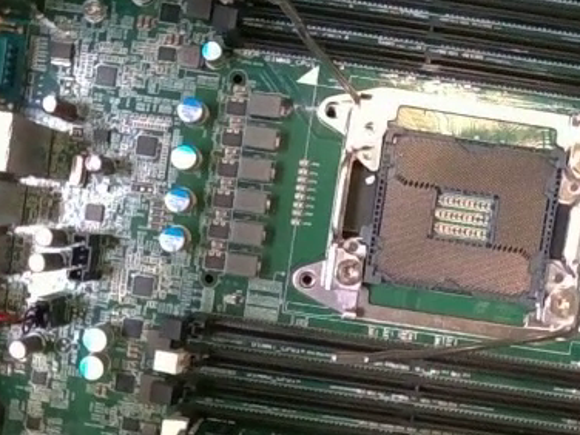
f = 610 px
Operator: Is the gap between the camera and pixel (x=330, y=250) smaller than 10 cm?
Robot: No.
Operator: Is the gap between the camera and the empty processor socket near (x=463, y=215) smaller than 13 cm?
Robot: No.
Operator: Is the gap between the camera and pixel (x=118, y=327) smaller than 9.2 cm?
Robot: No.
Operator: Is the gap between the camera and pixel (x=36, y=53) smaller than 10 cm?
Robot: No.
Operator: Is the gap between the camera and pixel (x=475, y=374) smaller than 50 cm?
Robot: Yes.
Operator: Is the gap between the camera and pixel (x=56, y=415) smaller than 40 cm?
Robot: Yes.
